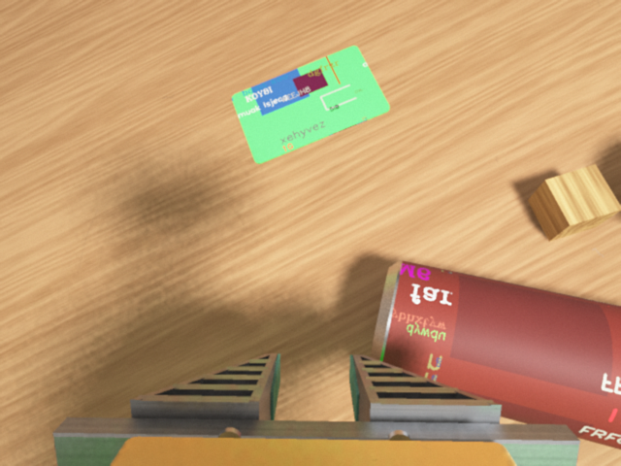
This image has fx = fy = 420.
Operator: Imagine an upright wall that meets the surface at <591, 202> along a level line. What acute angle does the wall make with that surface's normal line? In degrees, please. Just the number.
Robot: 0
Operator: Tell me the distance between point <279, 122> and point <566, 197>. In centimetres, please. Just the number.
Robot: 16
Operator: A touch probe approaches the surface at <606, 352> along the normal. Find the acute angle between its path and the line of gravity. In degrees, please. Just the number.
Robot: 6
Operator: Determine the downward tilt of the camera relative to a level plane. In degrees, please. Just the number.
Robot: 69
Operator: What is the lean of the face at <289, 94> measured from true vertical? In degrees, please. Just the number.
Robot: 90
